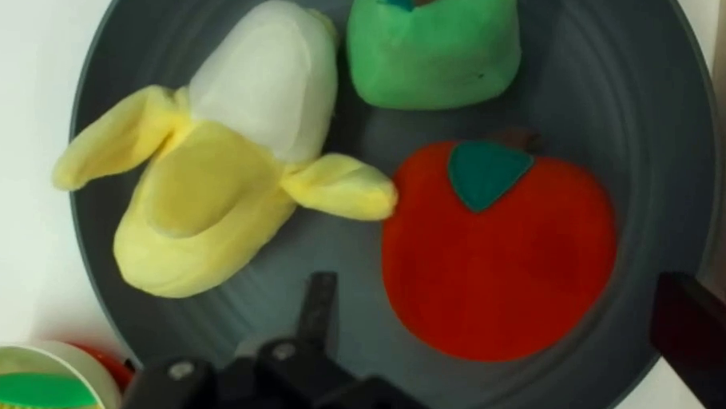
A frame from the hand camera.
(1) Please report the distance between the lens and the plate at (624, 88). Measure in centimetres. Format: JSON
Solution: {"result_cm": 23.6}
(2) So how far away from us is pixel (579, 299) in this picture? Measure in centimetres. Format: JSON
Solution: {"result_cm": 19.4}
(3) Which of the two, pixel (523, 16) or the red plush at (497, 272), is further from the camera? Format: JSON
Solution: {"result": "pixel (523, 16)"}
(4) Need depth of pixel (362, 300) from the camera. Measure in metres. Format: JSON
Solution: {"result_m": 0.269}
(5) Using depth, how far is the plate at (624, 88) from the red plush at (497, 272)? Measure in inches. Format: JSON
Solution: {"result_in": 4.2}
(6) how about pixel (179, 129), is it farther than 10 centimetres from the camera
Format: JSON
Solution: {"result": true}
